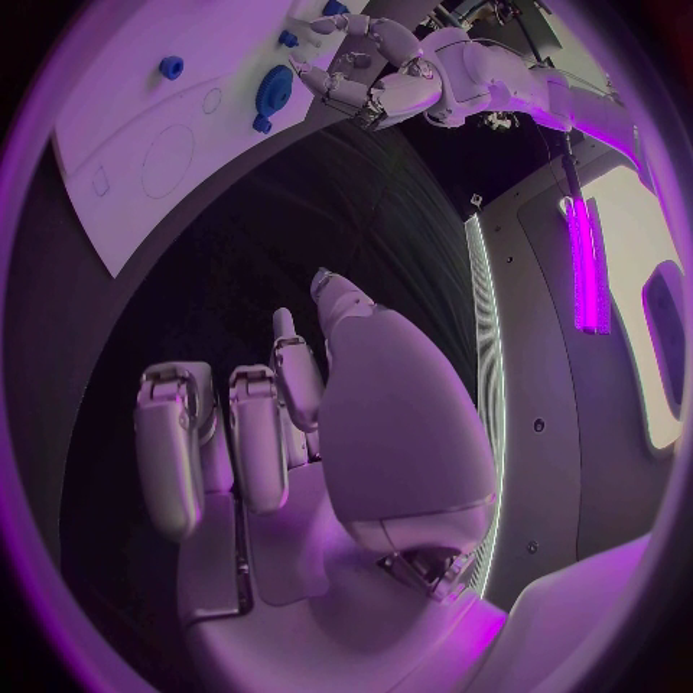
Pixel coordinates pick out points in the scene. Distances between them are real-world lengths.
How far do you reckon the spot at pixel column 474, row 259 is from the spot at pixel column 461, row 169? Reply in plain English.
=> Going straight from the spot at pixel column 474, row 259 to the spot at pixel column 461, row 169 covers 0.97 m.
What's the camera's distance to the spot at pixel column 490, row 227? Reply in plain English.
=> The spot at pixel column 490, row 227 has a depth from the camera of 1.93 m.
please estimate depth for the spot at pixel column 474, row 259
Reply in plain English.
=> Along the camera's viewing axis, the spot at pixel column 474, row 259 is 2.07 m out.
Need depth of the spot at pixel column 469, row 217 from the camera. Reply in plain English.
=> Seen from the camera, the spot at pixel column 469, row 217 lies at a depth of 2.30 m.
The spot at pixel column 461, row 169 — depth? Reply in plain English.
=> From where the picture was taken, the spot at pixel column 461, row 169 is about 1.84 m away.
So how far away from us is the spot at pixel column 482, row 202 in this picture? Reply in plain English.
=> The camera's distance to the spot at pixel column 482, row 202 comes out to 2.05 m.
Tell me if the spot at pixel column 484, row 241 is nearer to the camera than 0.87 m.
=> no
depth from camera for the spot at pixel column 441, row 156
Reply in plain English.
=> Seen from the camera, the spot at pixel column 441, row 156 lies at a depth of 1.81 m.
